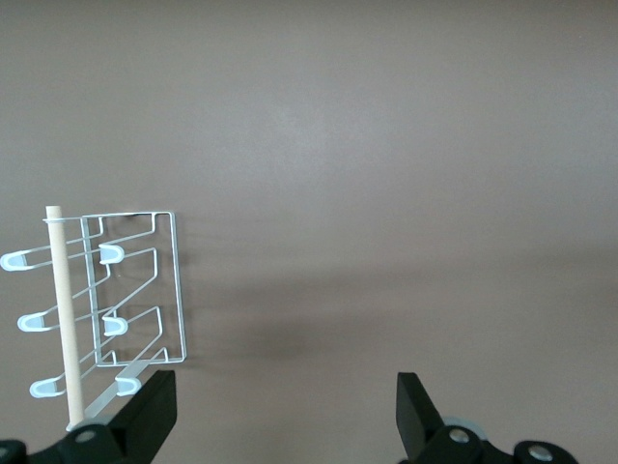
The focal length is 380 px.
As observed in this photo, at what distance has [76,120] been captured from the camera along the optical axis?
53.1cm

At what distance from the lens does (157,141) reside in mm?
536

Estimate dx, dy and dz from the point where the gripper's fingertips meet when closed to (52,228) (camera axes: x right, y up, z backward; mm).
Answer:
(-225, 69, -173)

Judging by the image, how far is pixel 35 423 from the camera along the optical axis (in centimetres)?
58.2

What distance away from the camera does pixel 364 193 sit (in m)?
0.55

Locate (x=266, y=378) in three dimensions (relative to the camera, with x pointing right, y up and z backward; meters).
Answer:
(-0.070, -0.222, -0.582)

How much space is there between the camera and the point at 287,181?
0.55 meters

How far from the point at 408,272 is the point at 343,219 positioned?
0.421ft

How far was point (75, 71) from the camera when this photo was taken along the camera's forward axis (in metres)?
0.53

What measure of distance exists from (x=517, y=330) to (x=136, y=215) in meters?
0.61

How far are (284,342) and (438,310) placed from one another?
0.798 ft

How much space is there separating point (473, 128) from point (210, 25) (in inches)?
15.90

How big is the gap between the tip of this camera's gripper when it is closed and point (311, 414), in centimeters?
48.0

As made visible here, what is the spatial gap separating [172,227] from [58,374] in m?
0.29

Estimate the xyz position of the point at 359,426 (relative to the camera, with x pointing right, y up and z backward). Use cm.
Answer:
(7.6, -30.4, -59.5)

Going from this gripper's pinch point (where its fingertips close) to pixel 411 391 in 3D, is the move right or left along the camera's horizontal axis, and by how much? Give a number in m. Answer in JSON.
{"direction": "right", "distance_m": 0.046}

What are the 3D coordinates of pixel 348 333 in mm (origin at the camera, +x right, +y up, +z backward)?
(56, -149, -577)

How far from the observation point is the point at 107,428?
0.345 ft

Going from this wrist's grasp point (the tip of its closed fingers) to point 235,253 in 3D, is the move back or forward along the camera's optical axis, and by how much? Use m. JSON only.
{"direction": "forward", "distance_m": 0.394}

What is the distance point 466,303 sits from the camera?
0.58m

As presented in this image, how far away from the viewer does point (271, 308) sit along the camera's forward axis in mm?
570

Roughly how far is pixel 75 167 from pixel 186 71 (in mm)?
213
